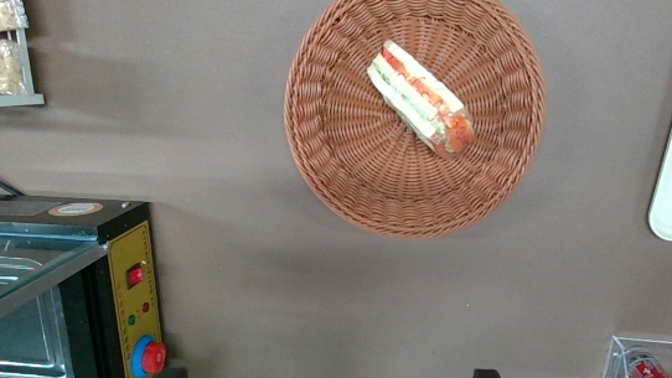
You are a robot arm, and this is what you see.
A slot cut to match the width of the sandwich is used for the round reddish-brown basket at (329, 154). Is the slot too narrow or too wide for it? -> too narrow
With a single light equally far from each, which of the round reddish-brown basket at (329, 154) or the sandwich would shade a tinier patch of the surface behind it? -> the sandwich
